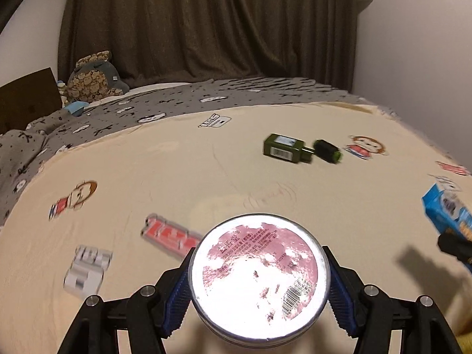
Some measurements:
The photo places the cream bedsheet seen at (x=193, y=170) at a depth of 0.30 m.
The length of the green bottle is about 0.08 m.
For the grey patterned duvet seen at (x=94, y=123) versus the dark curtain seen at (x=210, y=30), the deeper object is the dark curtain.
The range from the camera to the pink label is 0.08 m.
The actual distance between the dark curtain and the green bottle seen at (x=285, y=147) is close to 1.40 m.
